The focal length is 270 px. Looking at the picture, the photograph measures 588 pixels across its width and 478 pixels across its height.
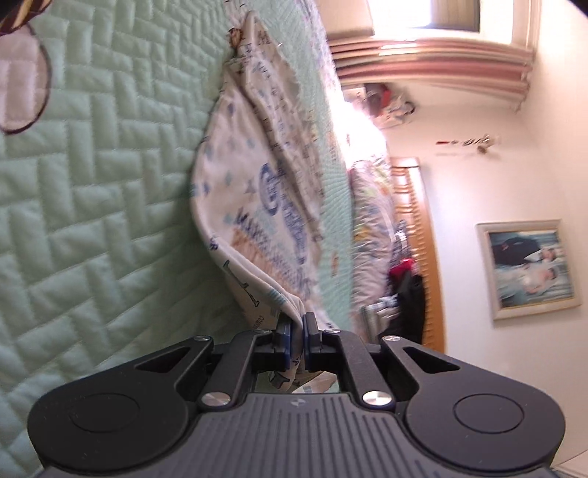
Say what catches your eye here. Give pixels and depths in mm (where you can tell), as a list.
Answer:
- bright window [422, 14]
- shirt [254, 205]: 242 mm
- quilt [103, 205]: 96 mm

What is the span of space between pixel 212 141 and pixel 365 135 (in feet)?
5.373

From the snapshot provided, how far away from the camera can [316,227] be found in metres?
0.484

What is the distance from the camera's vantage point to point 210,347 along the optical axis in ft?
0.290

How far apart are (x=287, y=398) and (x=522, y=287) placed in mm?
2170

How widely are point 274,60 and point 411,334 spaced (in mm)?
1021

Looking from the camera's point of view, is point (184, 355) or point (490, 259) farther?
point (490, 259)

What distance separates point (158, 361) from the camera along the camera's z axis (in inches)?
2.93

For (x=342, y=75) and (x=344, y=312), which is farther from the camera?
(x=342, y=75)

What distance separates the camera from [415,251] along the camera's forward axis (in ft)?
5.564

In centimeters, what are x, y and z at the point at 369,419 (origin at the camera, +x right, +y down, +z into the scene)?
(1.6, 3.7, 5.2)

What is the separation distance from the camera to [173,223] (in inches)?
5.68

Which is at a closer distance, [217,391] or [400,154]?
[217,391]

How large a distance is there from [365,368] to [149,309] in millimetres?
106

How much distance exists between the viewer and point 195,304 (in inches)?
6.32

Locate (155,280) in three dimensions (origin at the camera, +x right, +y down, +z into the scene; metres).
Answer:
(-0.073, 0.014, 0.128)

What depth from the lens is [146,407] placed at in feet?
0.169

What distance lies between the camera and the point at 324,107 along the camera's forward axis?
0.763 metres
